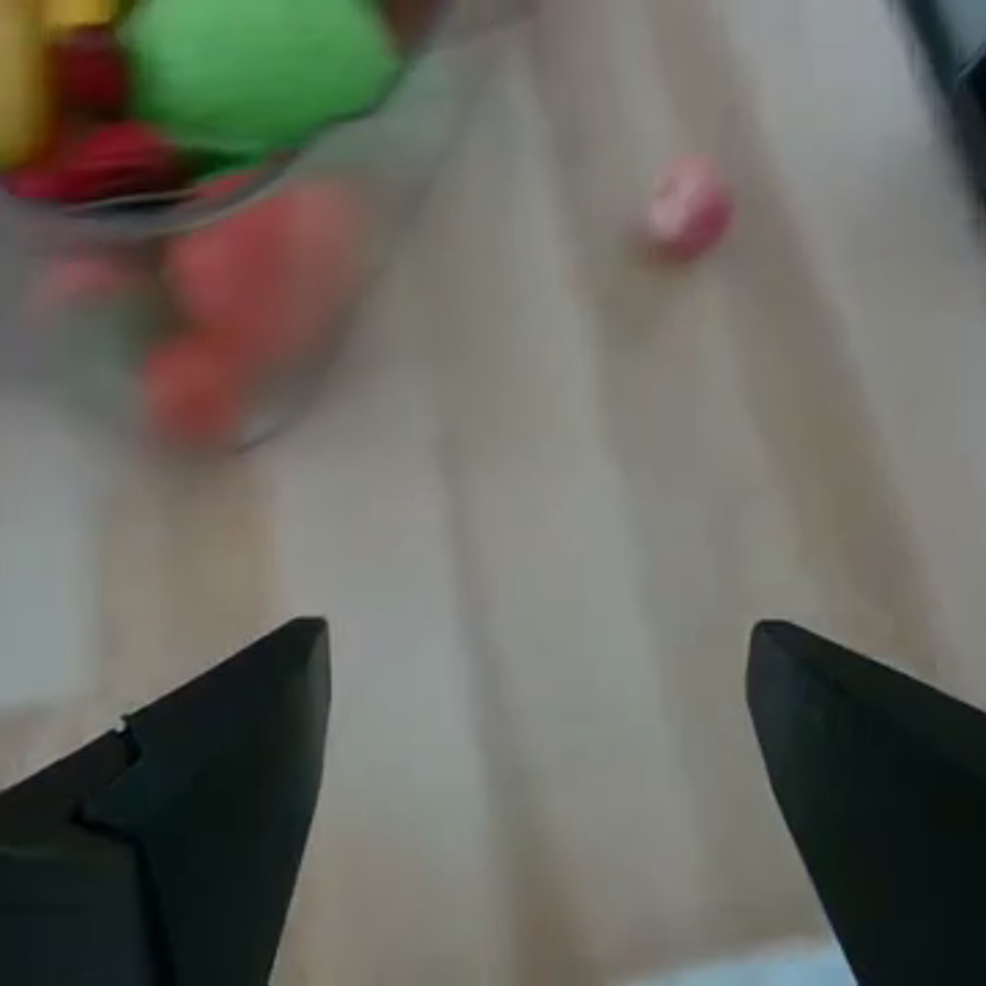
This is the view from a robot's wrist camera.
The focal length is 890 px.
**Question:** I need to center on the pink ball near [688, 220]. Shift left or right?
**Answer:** Right

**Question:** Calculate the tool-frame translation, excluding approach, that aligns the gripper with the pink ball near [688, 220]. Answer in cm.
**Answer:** Right 5.3 cm; up 4.5 cm

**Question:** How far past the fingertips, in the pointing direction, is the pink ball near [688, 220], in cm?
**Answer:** Approx. 16.6 cm

